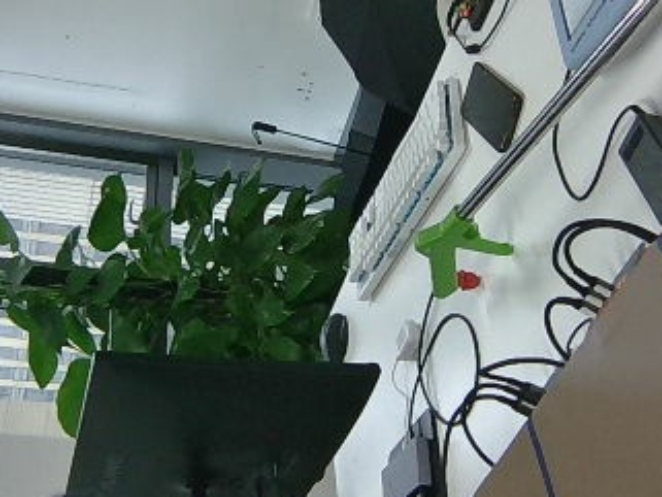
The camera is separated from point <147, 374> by 101.9 cm.
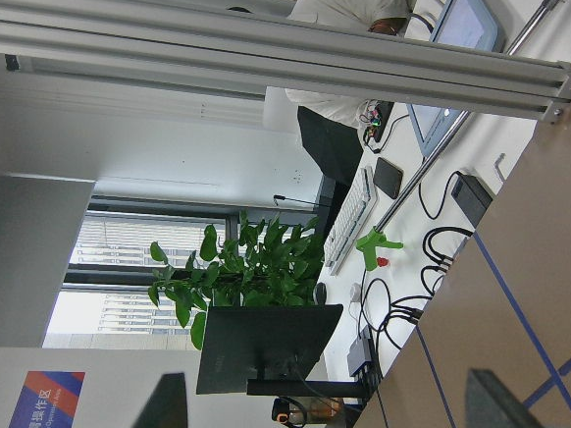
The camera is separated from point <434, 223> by 94.5 cm.
